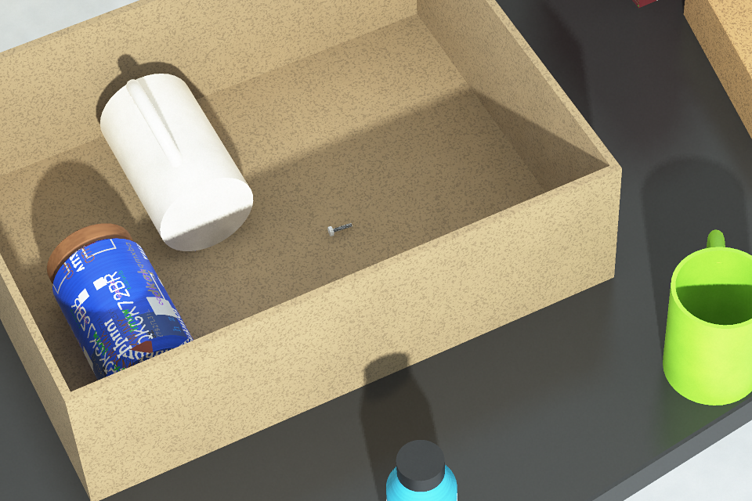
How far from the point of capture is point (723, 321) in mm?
1559

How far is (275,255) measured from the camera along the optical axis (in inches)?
63.76

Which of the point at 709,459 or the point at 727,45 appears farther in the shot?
the point at 709,459

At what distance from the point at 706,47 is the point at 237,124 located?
0.36 meters

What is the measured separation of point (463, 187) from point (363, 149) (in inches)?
3.29

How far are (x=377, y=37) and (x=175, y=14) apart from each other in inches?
7.22

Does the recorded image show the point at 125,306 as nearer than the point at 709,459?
Yes

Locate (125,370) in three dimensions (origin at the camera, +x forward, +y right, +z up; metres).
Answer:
(1.419, -0.157, -0.076)

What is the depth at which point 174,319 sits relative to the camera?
1516 millimetres

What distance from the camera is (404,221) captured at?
1.63 metres

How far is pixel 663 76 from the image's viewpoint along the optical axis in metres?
1.72

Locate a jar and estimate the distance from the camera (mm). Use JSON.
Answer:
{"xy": [113, 299], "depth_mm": 1514}

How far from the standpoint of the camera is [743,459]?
2424 millimetres

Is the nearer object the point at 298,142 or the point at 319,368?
the point at 319,368

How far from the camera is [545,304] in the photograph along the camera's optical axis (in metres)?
1.58

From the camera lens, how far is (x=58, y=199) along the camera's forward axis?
166.0 centimetres

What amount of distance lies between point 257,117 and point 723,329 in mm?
424

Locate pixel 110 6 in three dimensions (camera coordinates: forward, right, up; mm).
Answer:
(2878, -338, 311)
